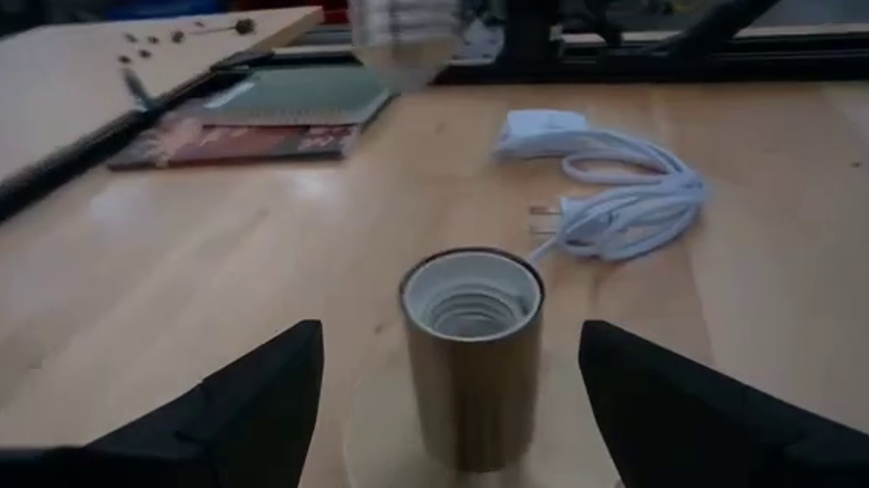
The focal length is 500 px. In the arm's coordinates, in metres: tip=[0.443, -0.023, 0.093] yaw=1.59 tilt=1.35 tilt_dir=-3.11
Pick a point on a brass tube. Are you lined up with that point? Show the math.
Brass tube: at (474, 352)
Where the gripper would land if lowered straight down: below the picture
Gap right in the picture: about 0.007 m
Gap up in the picture: about 0.020 m
Picture right, in the arm's axes = (cos(yaw), sin(yaw)) = (cos(1.59), sin(1.59)) = (-0.019, 1.000)
Picture up, in the arm's axes = (-sin(yaw), cos(yaw)) = (-1.000, -0.019)
Move = gap right * picture right + gap up * picture up = 0.007 * (-0.019, 1.000) + 0.020 * (-1.000, -0.019) = (-0.020, 0.007) m
New position = tip + move = (0.443, -0.023) + (-0.020, 0.007) = (0.423, -0.016) m
Distance to move = sqrt((-0.020)^2 + 0.007^2) = 0.021 m
Lined up (within 0.02 m)? 0.021 >= 0.02, so no
